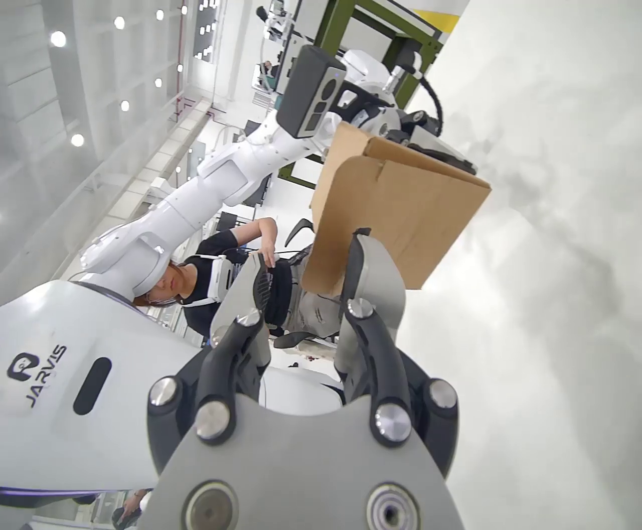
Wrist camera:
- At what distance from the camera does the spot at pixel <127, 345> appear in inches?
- ~13.6 in.
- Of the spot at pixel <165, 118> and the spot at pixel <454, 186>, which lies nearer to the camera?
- The spot at pixel <454, 186>.
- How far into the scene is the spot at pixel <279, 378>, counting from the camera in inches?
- ~20.1 in.
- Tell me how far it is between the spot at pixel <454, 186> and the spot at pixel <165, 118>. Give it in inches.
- ~277.8 in.
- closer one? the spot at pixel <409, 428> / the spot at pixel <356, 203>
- The spot at pixel <409, 428>.
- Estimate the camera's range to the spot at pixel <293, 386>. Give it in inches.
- ~19.7 in.
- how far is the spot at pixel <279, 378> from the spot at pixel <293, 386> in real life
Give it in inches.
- ~1.4 in.
